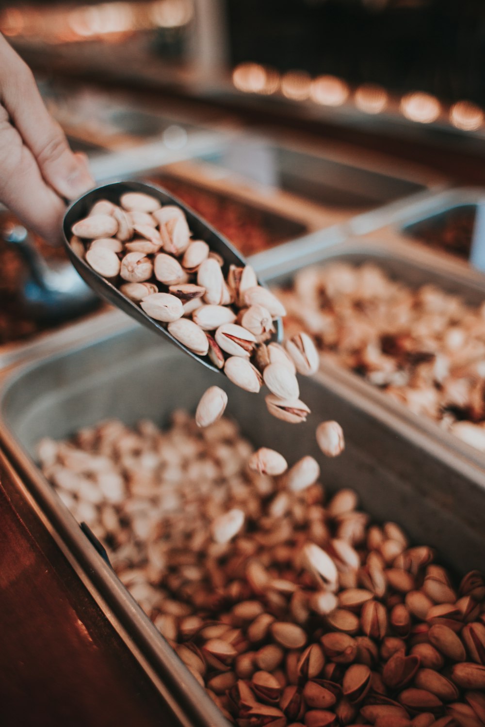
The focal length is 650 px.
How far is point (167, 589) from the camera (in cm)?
31.5
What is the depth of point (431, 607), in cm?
28.1
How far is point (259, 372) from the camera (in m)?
0.275
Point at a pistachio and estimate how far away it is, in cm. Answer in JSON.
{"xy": [95, 227], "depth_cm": 27.6}
